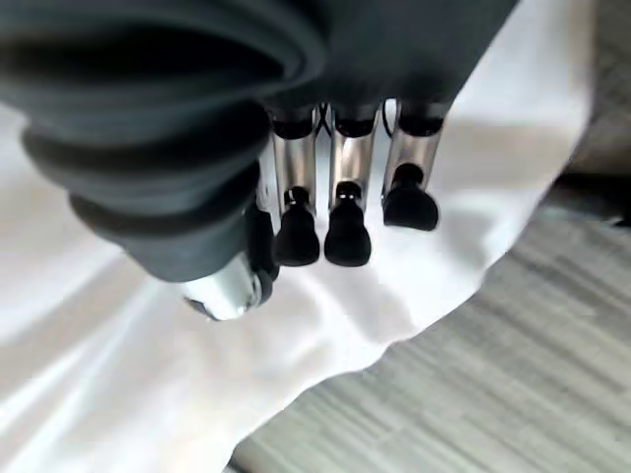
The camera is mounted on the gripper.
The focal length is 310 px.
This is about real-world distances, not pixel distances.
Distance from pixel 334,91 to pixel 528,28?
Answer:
17.5 centimetres
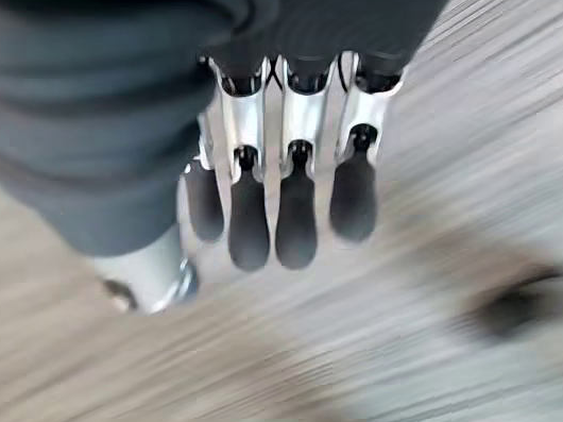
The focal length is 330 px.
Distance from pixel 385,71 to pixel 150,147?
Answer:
7.4 centimetres
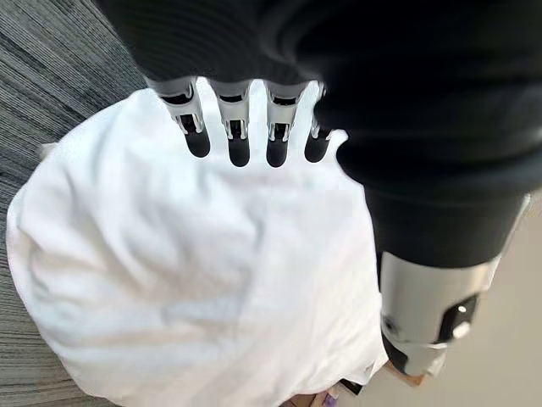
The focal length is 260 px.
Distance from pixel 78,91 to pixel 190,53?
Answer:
44.7 centimetres
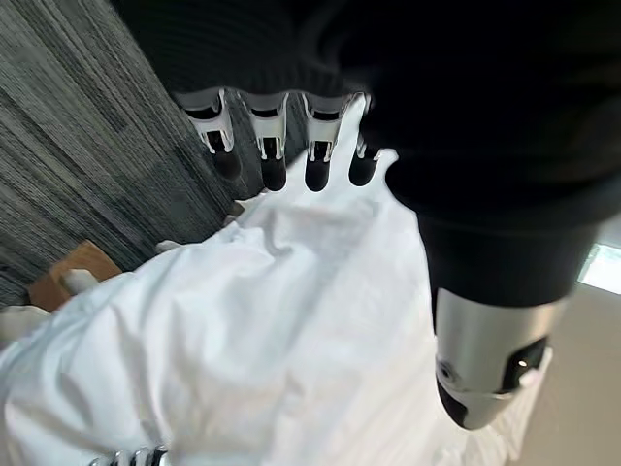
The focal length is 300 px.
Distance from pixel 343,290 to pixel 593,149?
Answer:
19.9 centimetres
